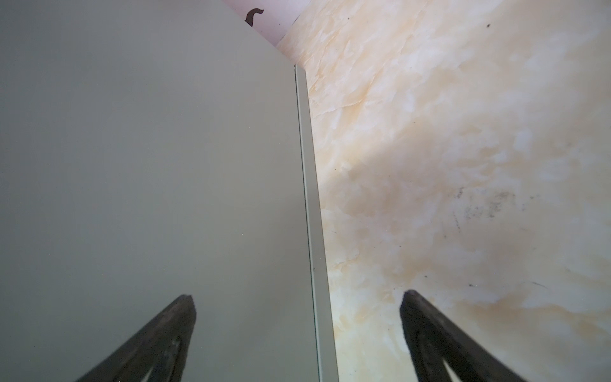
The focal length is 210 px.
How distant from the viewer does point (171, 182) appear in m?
0.141

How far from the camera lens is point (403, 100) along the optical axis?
0.197 m

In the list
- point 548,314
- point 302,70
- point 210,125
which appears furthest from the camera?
point 302,70

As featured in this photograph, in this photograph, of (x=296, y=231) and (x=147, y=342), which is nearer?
(x=147, y=342)

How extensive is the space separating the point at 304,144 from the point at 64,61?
20.1 cm

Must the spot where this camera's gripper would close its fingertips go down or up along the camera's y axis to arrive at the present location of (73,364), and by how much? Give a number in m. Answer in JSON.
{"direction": "down", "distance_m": 0.020}

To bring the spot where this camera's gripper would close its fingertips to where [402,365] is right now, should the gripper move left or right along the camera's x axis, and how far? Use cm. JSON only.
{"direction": "right", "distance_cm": 7.3}

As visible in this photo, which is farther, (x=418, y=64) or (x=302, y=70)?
(x=302, y=70)

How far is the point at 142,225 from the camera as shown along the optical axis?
4.77 inches

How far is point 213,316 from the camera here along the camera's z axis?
0.425ft

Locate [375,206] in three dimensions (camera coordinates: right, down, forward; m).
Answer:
(0.070, 0.021, 0.190)

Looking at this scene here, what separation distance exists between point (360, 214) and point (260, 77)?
0.182 m

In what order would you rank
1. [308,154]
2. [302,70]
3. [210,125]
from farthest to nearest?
1. [302,70]
2. [308,154]
3. [210,125]

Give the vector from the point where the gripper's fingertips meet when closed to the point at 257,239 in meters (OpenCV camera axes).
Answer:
(-0.030, -0.007, 0.077)

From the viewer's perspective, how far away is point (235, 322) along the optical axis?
138 mm

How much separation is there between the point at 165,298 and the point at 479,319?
178 mm

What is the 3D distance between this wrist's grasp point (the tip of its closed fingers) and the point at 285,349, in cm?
8.8

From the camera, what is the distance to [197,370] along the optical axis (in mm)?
115

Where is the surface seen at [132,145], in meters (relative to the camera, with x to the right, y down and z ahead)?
(-0.101, -0.021, 0.132)

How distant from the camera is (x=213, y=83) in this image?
0.649ft

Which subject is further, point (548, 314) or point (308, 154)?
point (308, 154)

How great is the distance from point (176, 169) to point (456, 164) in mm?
196

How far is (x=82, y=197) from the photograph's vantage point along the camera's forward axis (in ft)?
0.352

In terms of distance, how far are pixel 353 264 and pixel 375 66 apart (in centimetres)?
19.5

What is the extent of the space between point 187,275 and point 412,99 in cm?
21.7

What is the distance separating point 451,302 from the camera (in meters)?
0.135

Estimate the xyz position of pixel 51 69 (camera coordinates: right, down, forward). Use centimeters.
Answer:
(-13.3, -5.7, 11.6)
